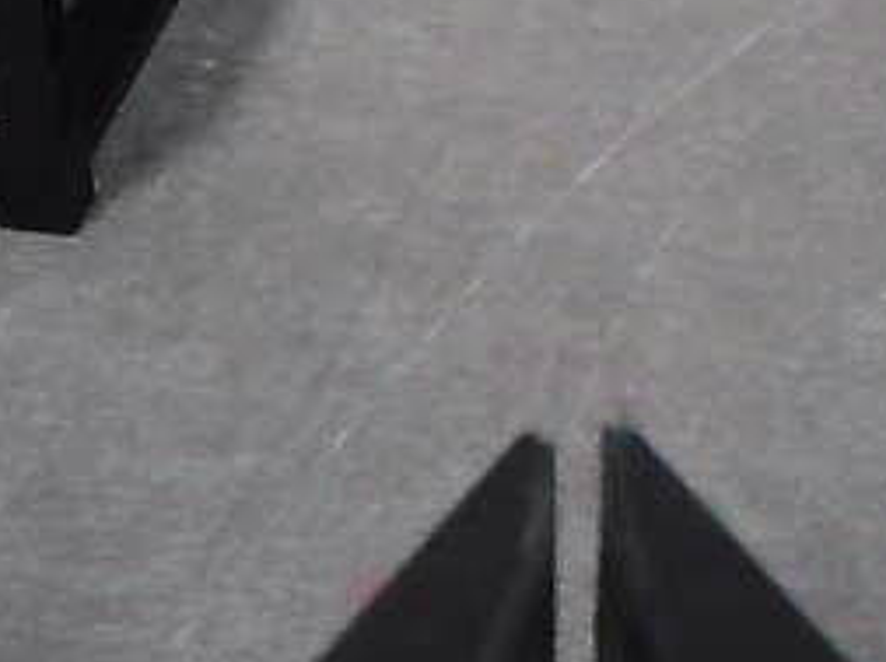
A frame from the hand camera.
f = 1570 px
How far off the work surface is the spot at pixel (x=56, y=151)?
0.7 inches.

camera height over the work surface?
8.2 inches.

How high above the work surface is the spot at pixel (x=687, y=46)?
0.0 inches.

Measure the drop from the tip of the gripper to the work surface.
4.5 inches.

